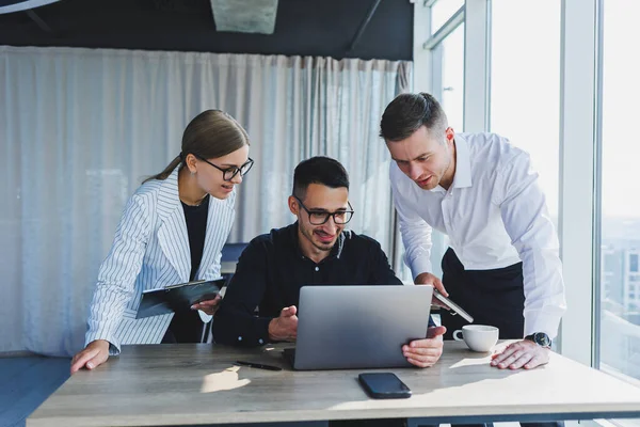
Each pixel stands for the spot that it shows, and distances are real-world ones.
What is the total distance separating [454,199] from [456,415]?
0.99 m

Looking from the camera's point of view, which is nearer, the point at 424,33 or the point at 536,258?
the point at 536,258

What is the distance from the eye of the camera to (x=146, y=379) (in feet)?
4.58

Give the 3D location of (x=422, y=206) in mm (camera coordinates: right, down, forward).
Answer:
(403, -27, 2264)

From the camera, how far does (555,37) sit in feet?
9.40

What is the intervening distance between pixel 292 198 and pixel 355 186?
313 centimetres

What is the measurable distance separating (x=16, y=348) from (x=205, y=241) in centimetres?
361

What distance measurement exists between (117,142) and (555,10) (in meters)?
3.59

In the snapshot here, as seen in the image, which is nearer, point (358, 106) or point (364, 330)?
point (364, 330)

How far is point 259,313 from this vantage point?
2.08 meters

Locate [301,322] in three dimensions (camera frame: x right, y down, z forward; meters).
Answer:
(-0.05, 0.26, 1.40)

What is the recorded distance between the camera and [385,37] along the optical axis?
17.0 ft

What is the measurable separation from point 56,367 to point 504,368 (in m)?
3.98

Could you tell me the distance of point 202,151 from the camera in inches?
78.5

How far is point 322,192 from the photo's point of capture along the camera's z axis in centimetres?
192

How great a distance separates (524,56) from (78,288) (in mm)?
3898

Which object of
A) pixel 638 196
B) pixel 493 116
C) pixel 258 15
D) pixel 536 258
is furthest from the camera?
pixel 258 15

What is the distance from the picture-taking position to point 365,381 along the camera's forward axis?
135 cm

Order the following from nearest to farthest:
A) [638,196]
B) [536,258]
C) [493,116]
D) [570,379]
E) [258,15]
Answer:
[570,379] → [536,258] → [638,196] → [493,116] → [258,15]

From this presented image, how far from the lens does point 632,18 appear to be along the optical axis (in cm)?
236

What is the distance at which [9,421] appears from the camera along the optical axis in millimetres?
3197

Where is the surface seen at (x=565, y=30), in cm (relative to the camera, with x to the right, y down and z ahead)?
(110, -81, 257)

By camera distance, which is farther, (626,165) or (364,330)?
(626,165)
